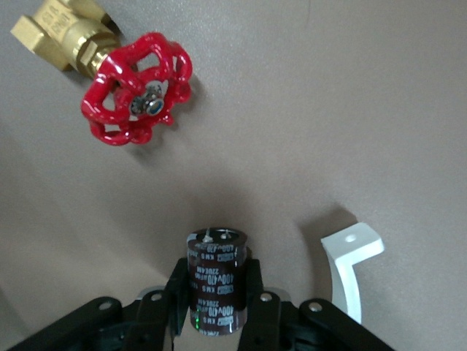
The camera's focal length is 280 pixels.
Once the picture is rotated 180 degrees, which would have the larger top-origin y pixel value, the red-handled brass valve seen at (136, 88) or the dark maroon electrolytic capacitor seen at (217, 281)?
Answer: the red-handled brass valve
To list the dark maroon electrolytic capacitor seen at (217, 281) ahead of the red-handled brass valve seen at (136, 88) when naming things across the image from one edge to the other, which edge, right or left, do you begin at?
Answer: right
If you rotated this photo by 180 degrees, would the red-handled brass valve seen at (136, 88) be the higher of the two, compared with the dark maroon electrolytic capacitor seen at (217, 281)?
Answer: no
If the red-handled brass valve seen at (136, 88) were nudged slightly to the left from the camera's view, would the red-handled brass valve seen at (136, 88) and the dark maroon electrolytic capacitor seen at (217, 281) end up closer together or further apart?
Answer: further apart
